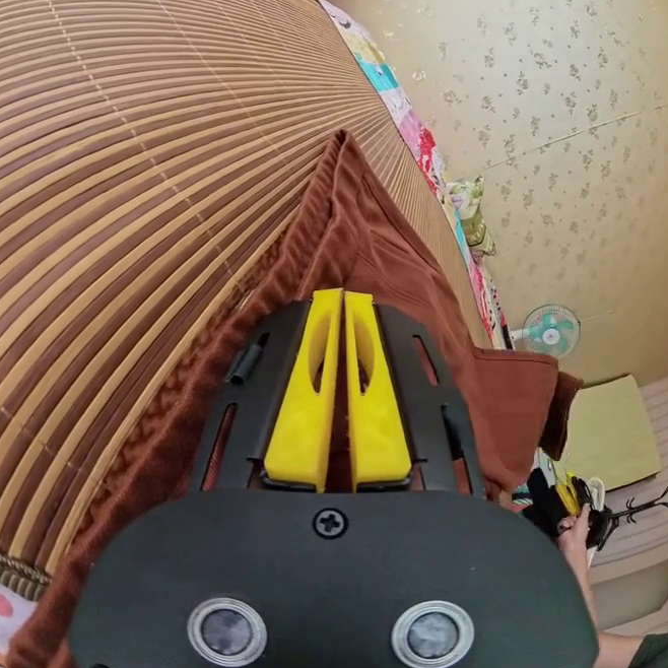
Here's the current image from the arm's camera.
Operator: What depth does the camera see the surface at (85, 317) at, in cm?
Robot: The surface at (85, 317) sits about 8.5 centimeters away.
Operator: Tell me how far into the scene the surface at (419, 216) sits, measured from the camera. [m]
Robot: Close to 0.548 meters.
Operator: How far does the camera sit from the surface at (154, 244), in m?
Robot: The depth is 0.114 meters.
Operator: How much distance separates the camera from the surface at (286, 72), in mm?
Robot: The surface at (286, 72) sits about 250 millimeters away.
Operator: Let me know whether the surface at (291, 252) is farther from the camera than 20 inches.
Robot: No.
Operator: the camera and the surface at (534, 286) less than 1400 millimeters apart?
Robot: No.
